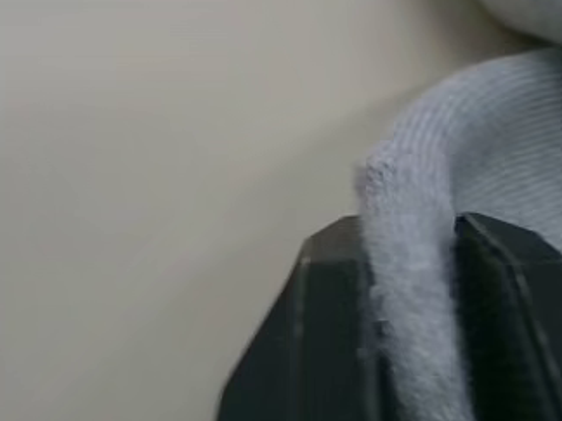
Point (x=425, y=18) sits 12.1 cm from the camera.
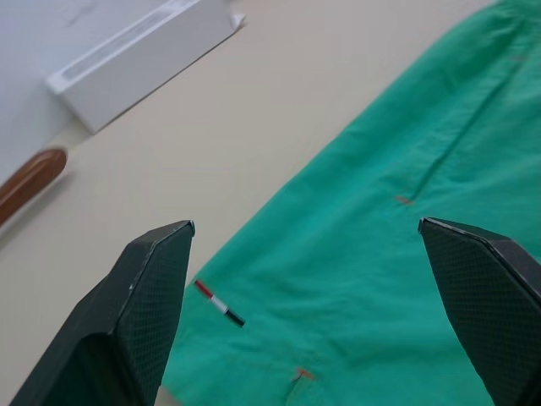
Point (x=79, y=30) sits 43.8 cm from the camera.
